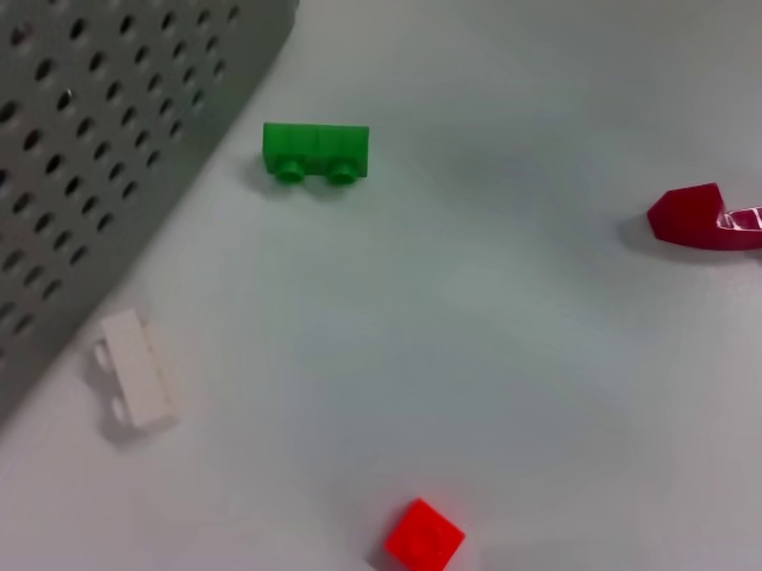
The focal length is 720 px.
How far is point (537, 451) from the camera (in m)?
0.20
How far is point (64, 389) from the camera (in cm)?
20.7
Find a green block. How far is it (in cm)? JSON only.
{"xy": [298, 151], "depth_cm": 21.3}
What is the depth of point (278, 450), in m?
0.20
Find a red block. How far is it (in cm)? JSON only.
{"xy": [688, 217], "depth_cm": 21.1}
